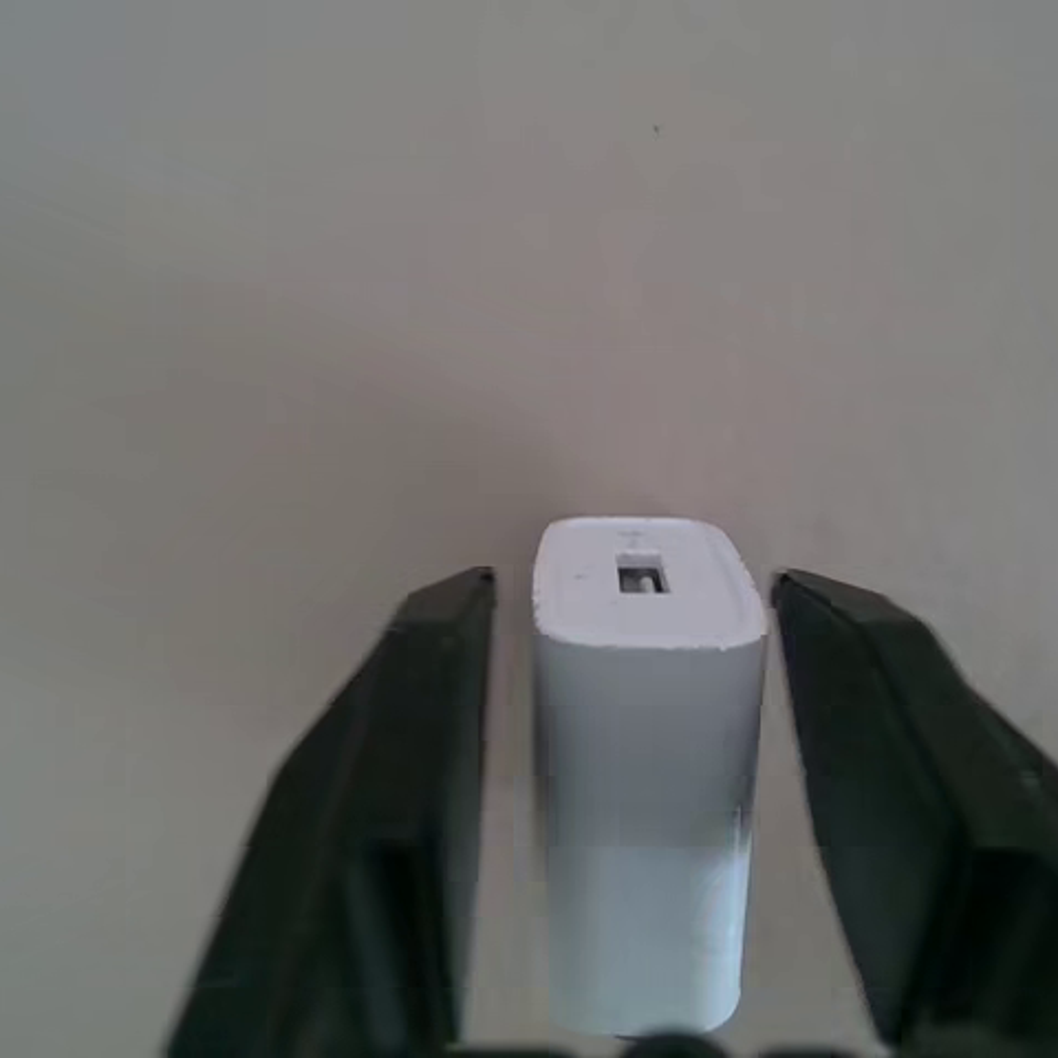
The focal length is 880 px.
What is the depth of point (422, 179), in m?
0.10
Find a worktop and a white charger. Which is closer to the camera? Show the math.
Worktop: pixel (503, 263), depth ≈ 10.7 cm
White charger: pixel (651, 750), depth ≈ 8.7 cm
Compare the depths: 8.7 < 10.7
Closer: white charger
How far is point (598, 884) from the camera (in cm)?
9.1
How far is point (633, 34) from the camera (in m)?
0.10
